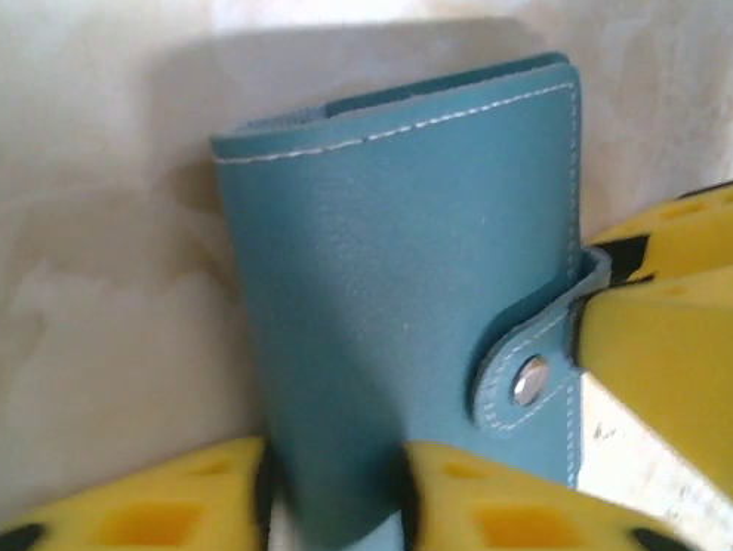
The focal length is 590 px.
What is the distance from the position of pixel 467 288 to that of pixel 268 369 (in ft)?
0.116

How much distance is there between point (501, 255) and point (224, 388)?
0.051 m

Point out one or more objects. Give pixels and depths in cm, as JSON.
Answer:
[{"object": "wallet", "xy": [402, 249], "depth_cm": 8.4}, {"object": "snap strap", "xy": [529, 381], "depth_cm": 11.1}]

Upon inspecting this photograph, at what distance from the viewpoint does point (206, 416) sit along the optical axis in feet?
0.285

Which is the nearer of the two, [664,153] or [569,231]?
[569,231]

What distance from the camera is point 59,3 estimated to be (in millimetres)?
64

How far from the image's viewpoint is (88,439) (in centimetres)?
7.6

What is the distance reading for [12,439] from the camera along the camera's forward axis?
70 millimetres

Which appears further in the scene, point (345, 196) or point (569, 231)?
point (569, 231)

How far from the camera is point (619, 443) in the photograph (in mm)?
184

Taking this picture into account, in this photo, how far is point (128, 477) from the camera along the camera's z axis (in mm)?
75

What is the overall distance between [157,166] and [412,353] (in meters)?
0.046

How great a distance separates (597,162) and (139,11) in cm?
11.3

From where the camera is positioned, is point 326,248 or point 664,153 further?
point 664,153

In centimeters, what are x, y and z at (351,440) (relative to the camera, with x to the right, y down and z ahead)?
(-0.2, 2.4, 8.7)

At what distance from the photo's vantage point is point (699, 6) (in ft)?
0.540

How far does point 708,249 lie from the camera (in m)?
0.131

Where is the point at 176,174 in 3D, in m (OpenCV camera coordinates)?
(-0.026, -0.014, 0.077)
